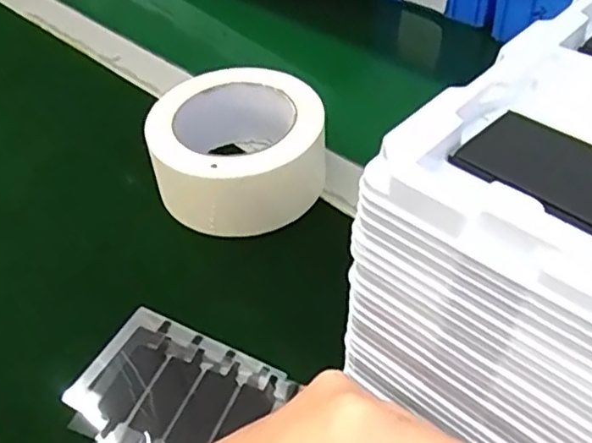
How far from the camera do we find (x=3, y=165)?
483mm

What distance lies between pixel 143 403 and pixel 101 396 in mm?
23

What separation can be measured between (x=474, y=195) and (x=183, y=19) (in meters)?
0.545

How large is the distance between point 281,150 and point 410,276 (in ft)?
0.527

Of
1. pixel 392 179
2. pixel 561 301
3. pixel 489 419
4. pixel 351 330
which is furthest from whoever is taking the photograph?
pixel 351 330

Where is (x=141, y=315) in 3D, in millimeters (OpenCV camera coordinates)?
(-86, 52, 348)

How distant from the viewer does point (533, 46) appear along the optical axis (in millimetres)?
263

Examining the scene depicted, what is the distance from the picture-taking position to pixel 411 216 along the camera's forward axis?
0.210m

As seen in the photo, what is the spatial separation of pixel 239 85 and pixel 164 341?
0.177m

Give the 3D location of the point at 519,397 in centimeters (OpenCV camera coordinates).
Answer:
(7.7, 6.1, 22.3)

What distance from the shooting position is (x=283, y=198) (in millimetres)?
376

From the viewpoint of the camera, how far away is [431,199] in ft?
0.660

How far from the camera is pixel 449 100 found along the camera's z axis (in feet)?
0.767

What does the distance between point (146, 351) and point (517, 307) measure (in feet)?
0.657

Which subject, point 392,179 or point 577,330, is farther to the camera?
point 392,179

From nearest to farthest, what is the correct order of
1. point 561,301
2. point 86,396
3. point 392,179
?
1. point 561,301
2. point 392,179
3. point 86,396

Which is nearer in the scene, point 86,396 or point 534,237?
point 534,237

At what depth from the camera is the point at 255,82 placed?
41.7 centimetres

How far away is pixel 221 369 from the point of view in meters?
0.320

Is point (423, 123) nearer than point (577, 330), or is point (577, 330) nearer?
point (577, 330)

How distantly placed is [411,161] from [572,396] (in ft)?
0.291

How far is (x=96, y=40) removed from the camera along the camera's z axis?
0.559m

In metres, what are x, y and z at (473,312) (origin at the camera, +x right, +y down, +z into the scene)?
(0.059, 0.030, 0.214)
